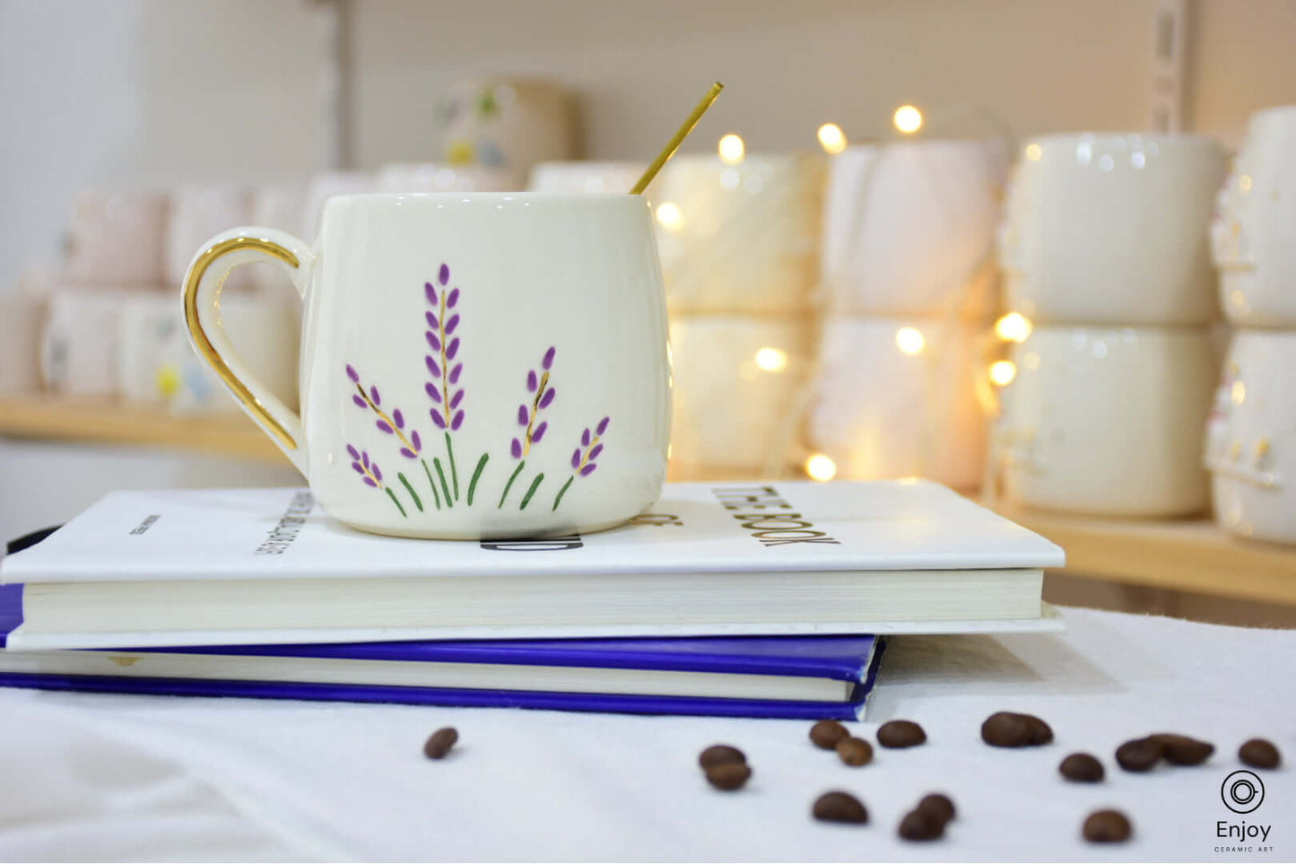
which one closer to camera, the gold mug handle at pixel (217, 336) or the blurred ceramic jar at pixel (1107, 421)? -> gold mug handle
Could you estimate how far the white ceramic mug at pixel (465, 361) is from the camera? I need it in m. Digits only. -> 0.460
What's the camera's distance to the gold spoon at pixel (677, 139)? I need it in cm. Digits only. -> 49.5
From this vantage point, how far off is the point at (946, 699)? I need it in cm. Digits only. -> 44.9
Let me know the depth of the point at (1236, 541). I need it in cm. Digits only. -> 72.6
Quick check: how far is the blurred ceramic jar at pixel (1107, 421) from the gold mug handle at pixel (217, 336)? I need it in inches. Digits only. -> 15.4
